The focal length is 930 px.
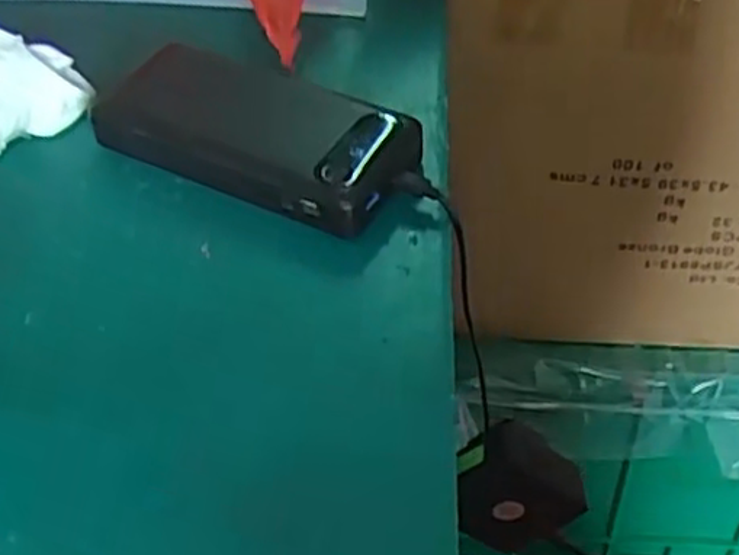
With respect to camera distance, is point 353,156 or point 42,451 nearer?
point 42,451

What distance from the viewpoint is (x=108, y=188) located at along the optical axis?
46.6 cm

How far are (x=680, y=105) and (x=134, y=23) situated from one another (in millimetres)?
365

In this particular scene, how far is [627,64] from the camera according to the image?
0.61m

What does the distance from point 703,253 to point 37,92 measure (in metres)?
0.52

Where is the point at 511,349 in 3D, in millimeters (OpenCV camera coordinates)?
(132, 67, 858)

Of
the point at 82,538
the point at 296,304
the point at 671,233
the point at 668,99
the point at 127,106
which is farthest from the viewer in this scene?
the point at 671,233

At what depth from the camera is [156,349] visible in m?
0.40

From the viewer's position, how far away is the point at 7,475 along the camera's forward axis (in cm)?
35.7

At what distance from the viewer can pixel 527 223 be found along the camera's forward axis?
2.446 ft

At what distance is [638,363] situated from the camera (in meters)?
0.85

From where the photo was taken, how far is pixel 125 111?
1.547 feet

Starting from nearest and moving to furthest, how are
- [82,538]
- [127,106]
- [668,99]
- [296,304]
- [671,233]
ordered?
[82,538]
[296,304]
[127,106]
[668,99]
[671,233]

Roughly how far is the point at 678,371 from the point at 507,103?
33.5 cm

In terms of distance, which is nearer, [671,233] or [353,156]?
[353,156]

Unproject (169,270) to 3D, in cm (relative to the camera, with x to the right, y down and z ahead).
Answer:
(-9.0, -0.3, 42.6)

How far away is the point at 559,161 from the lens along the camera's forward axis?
69.2 centimetres

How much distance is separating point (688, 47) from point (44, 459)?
46.6cm

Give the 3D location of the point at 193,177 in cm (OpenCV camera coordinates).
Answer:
(-8.5, -4.8, 46.1)

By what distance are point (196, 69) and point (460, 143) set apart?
0.25 meters

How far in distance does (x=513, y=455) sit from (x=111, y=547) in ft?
0.98

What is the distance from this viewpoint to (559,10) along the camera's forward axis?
60.5 cm

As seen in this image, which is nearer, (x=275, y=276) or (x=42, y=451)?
(x=42, y=451)
